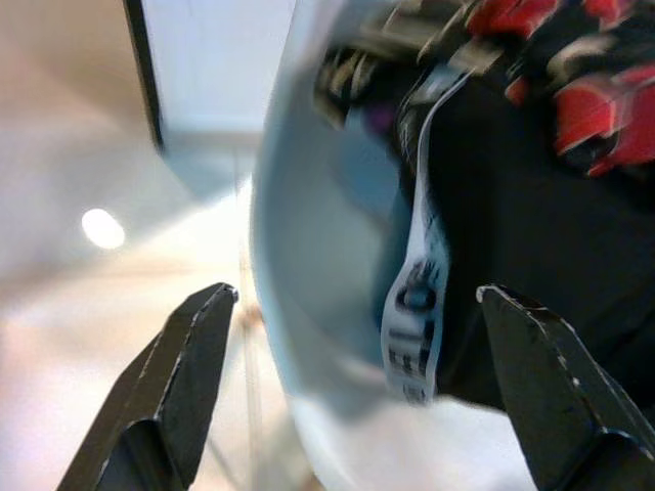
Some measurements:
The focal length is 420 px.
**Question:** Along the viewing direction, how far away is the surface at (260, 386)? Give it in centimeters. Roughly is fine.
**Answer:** Approx. 80 centimeters

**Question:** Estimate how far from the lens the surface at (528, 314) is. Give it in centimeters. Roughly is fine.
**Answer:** Approx. 9 centimeters

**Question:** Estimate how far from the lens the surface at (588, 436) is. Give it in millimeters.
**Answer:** Approx. 69 millimeters

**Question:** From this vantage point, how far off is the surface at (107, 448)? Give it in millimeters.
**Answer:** Approx. 62 millimeters

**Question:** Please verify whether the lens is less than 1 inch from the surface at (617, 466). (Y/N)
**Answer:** N

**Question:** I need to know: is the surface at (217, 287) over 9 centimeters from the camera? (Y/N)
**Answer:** Y

